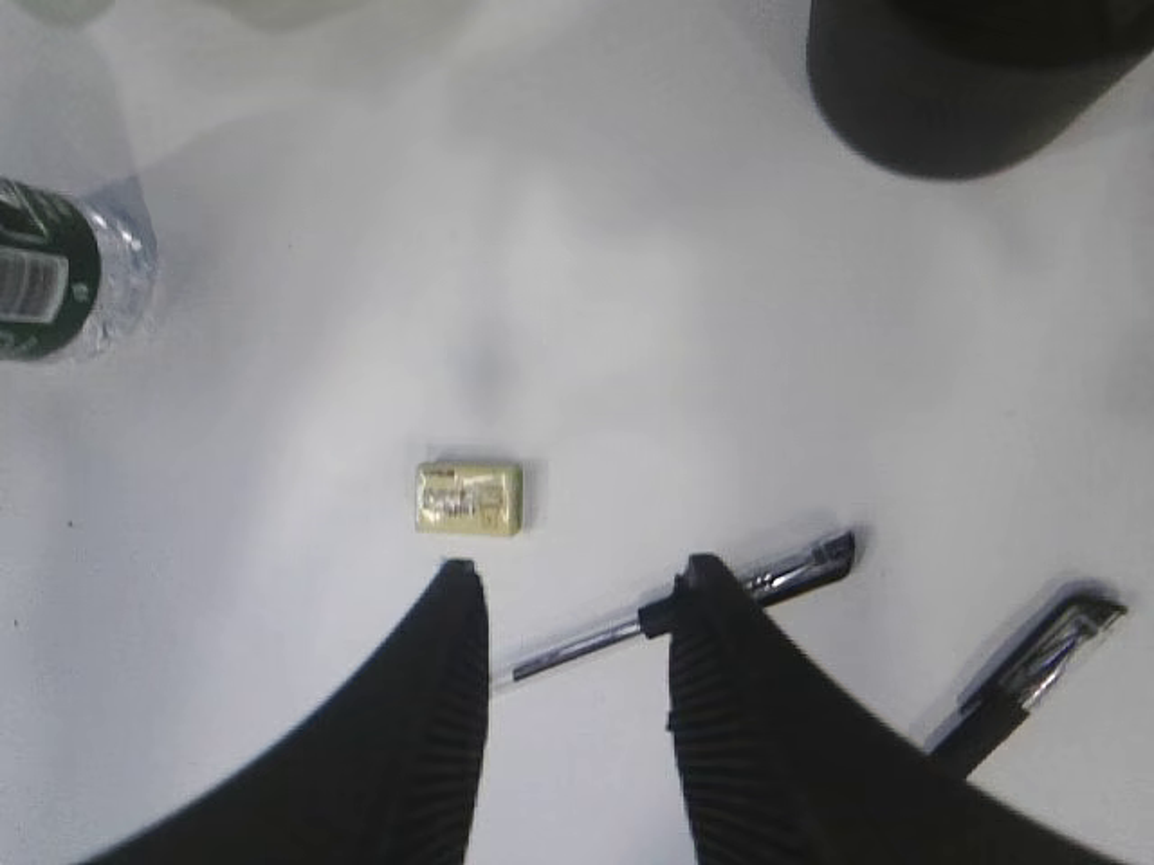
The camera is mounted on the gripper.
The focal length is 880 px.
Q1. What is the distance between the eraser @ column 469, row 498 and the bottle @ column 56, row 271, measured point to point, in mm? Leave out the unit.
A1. 138

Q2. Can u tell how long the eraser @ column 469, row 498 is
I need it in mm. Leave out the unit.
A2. 37

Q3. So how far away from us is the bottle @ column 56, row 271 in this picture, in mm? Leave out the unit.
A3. 259

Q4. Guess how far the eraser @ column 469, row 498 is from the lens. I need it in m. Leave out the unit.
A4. 0.29

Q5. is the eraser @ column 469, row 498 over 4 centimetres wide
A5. no

